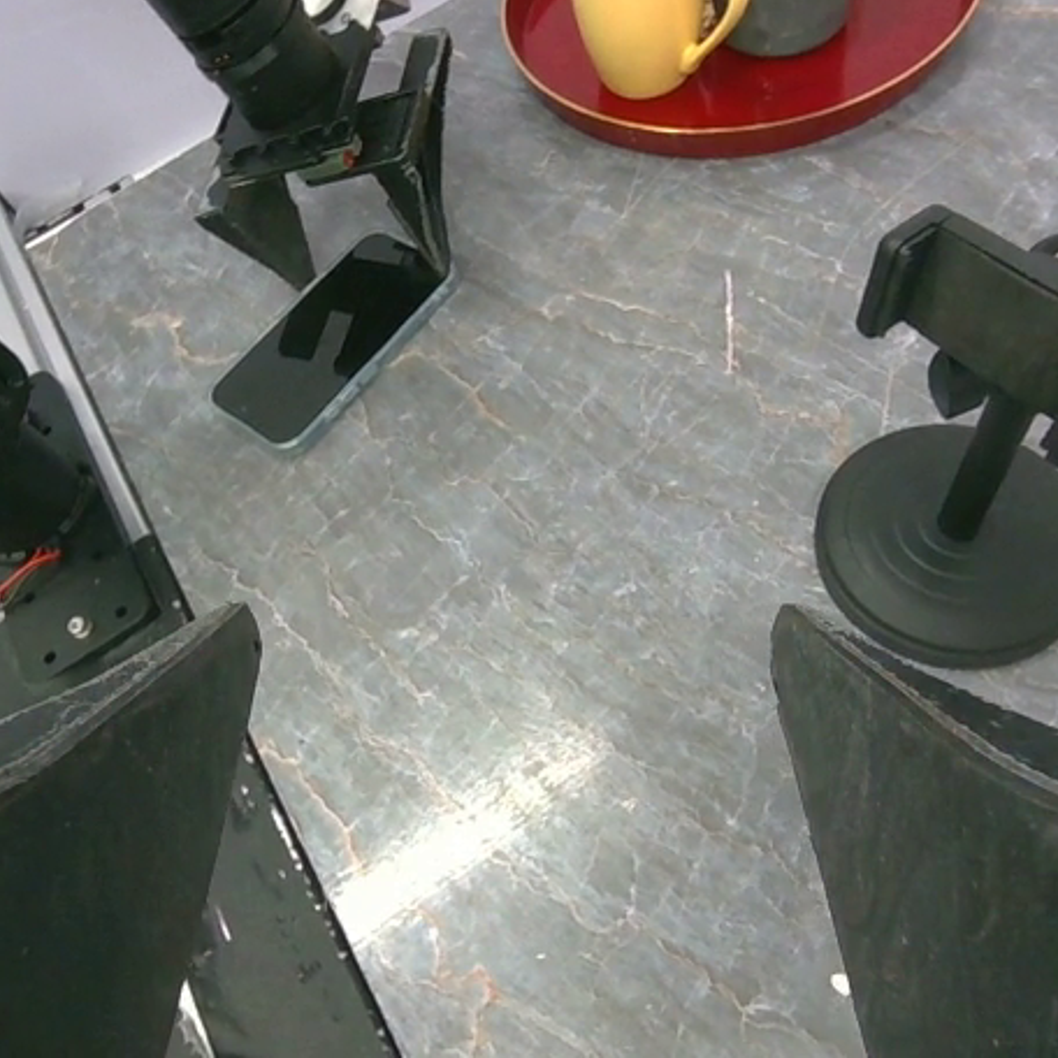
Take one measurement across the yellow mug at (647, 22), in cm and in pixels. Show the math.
Real size: about 9.2 cm
Opposite edges: (578, 22), (736, 22)
Size in pixels = 736 - 578 = 158 px
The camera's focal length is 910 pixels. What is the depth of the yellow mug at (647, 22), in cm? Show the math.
Distance from the camera = focal length * real size / size in pixels = 910 * 9.2 / 158 = 53.0 cm
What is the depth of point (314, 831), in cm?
38.7
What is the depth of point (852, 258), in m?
0.480
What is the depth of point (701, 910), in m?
0.343
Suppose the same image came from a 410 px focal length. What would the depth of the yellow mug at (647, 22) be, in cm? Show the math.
Distance from the camera = focal length * real size / size in pixels = 410 * 9.2 / 158 = 23.9 cm
